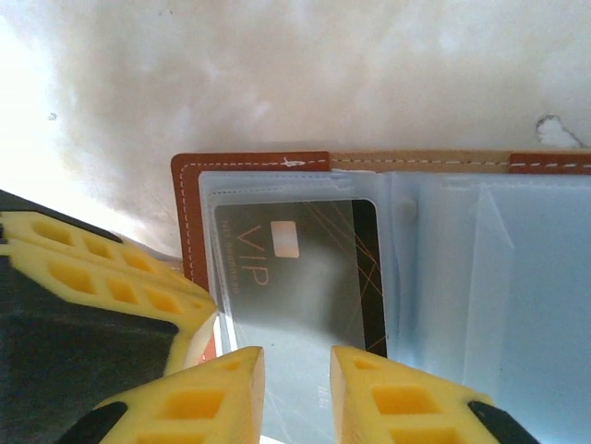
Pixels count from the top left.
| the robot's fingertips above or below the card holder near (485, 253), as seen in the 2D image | Below. |
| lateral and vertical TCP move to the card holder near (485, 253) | Right: 4.2 centimetres and up: 3.2 centimetres. |
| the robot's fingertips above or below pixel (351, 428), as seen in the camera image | Above. |
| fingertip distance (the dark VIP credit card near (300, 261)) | 2.8 centimetres. |
